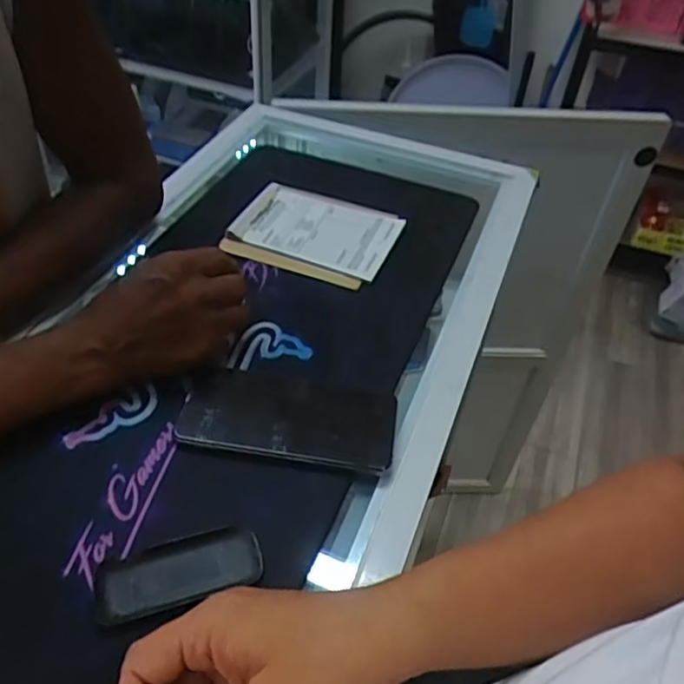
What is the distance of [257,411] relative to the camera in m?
0.495

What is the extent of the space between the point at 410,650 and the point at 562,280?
104.9 cm

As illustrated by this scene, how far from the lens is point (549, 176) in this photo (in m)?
1.086

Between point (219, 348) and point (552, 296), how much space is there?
0.917 metres

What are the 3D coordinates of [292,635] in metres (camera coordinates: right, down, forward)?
(-0.023, 0.133, 0.280)

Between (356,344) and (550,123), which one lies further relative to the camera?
(550,123)

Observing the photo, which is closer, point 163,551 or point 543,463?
point 163,551

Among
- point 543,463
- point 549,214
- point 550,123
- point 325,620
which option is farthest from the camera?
point 543,463

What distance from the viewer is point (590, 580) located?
342mm

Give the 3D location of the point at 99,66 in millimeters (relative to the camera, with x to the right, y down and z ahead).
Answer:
(-215, -244, 547)

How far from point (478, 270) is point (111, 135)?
0.387 meters

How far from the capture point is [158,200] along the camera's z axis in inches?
25.27

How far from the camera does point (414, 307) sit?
24.62 inches

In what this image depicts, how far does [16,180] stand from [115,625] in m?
0.383

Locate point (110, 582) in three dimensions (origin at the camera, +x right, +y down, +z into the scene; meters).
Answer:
(-0.150, 0.157, 0.402)

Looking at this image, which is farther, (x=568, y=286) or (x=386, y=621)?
(x=568, y=286)

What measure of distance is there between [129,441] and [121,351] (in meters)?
0.070

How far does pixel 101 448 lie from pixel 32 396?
0.063m

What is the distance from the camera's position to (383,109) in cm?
99.3

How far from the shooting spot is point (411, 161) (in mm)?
833

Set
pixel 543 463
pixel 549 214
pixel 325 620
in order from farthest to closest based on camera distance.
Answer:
pixel 543 463 > pixel 549 214 > pixel 325 620

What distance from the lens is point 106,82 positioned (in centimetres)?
55.6

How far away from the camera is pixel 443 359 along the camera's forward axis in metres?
0.544
